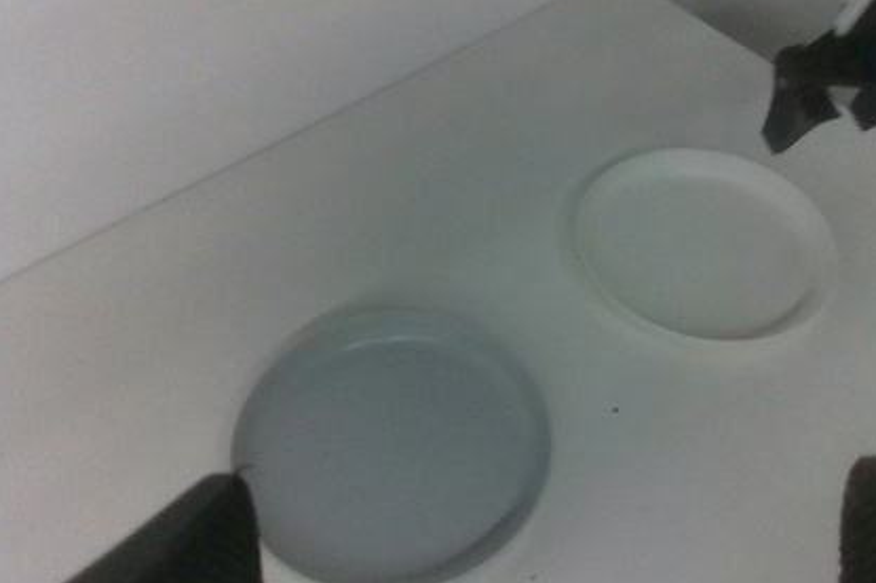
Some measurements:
breadth of the white bowl at 706,246	18.8 cm
viewer distance to the white bowl at 706,246	69.7 cm
depth to the grey-blue bowl at 395,446	59.9 cm
